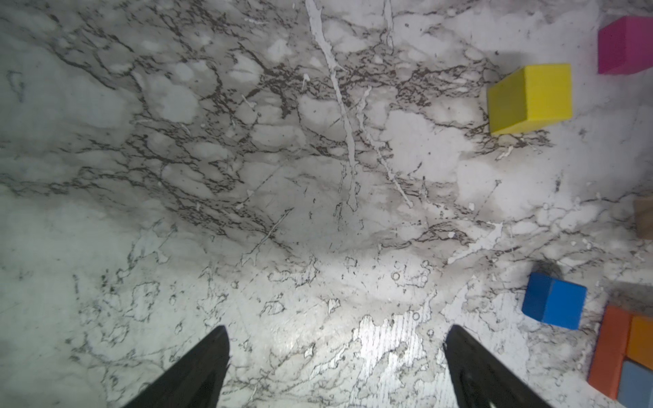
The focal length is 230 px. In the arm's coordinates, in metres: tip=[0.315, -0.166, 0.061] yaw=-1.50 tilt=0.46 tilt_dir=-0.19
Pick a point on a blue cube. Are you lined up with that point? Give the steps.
Blue cube: pixel (554, 299)
Where the gripper would land: (322, 289)
Error right in the image ~ 0.156 m
Error up in the image ~ -0.008 m
Image right, in the arm's axes = (cos(yaw), sin(yaw)) = (cos(-1.50), sin(-1.50)) = (0.071, -0.997)
Image up, in the arm's axes = (-sin(yaw), cos(yaw)) = (0.997, 0.071)
Move = error right * image right + error up * image up = 0.156 * (0.071, -0.997) + (-0.008) * (0.997, 0.071) = (0.003, -0.156) m
New position = tip + move = (0.315, -0.166) + (0.003, -0.156) = (0.318, -0.322) m
Length of the move = sqrt(0.003**2 + (-0.156)**2) = 0.156 m
Lined up (within 0.02 m)? 0.156 >= 0.02, so no
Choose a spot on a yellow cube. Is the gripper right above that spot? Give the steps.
Yellow cube: pixel (529, 99)
Where the gripper would land: (322, 289)
Error right in the image ~ 0.117 m
Error up in the image ~ 0.109 m
Image right, in the arm's axes = (cos(yaw), sin(yaw)) = (cos(-1.50), sin(-1.50)) = (0.071, -0.997)
Image up, in the arm's axes = (-sin(yaw), cos(yaw)) = (0.997, 0.071)
Move = error right * image right + error up * image up = 0.117 * (0.071, -0.997) + 0.109 * (0.997, 0.071) = (0.117, -0.109) m
New position = tip + move = (0.315, -0.166) + (0.117, -0.109) = (0.432, -0.275) m
Length of the move = sqrt(0.117**2 + (-0.109)**2) = 0.160 m
Lined up (within 0.02 m)? 0.160 >= 0.02, so no
